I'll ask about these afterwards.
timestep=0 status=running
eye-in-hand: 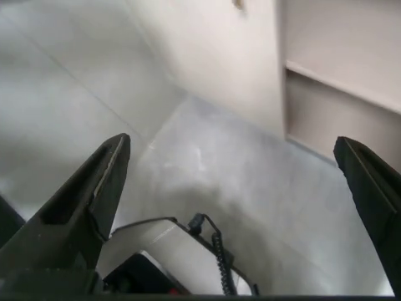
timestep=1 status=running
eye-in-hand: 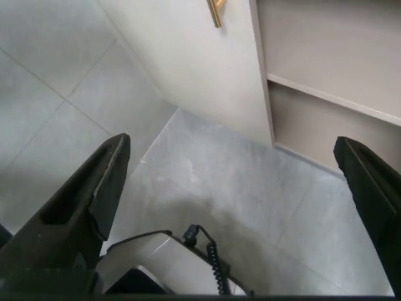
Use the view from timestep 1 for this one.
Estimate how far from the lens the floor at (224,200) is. It's 0.884 m away.
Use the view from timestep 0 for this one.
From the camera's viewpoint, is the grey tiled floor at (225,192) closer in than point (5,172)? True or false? False.
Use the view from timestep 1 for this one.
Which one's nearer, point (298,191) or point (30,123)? That would be point (30,123).
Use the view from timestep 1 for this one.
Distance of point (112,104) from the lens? Maybe 0.853 m.
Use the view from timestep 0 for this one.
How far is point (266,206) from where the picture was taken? Around 0.815 m.
